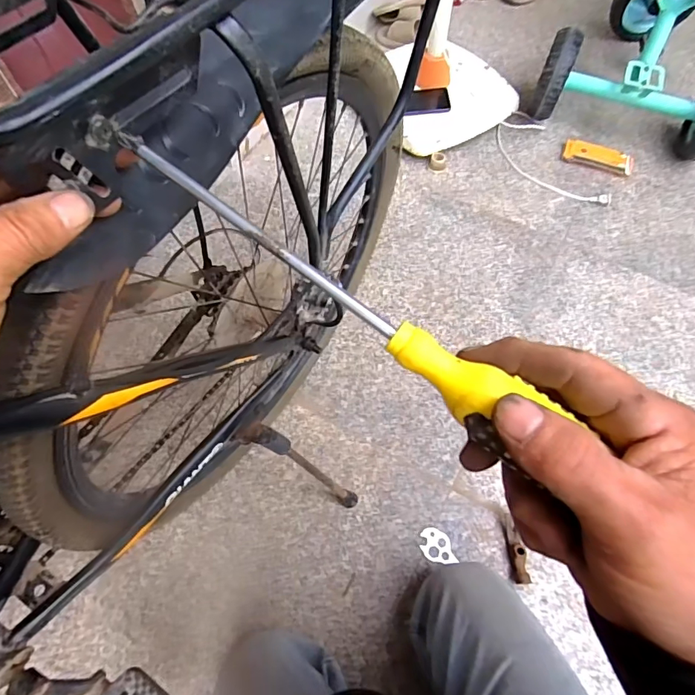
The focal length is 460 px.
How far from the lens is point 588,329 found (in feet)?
3.020

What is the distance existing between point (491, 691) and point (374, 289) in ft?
2.235

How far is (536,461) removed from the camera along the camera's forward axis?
15.5 cm

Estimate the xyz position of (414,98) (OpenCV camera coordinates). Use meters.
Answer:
(0.169, -0.624, 1.148)

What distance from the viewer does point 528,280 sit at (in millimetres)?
971

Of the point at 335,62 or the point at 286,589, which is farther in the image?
the point at 286,589

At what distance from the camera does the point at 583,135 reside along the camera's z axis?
115.6cm

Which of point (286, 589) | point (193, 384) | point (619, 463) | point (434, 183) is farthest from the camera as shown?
point (434, 183)

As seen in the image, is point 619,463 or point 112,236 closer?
point 619,463

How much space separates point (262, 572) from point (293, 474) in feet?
0.508

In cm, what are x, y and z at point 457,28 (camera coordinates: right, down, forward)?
(32.0, -93.0, 133.7)

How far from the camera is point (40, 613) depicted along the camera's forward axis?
1.474 feet

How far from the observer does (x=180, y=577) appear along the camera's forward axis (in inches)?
27.93

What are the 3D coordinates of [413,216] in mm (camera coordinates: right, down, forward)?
(149, -298, 1043)

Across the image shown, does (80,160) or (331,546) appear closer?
(80,160)

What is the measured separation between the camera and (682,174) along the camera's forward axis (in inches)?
42.90

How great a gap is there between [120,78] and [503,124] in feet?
3.886

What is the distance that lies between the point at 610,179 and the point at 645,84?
195 mm

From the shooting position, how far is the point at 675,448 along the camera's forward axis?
0.160 meters

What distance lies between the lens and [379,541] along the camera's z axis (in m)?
0.737

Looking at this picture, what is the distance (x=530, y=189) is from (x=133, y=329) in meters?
0.939

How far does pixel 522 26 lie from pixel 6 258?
1.583 metres

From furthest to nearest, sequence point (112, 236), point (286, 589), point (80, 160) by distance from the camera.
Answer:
point (286, 589), point (112, 236), point (80, 160)
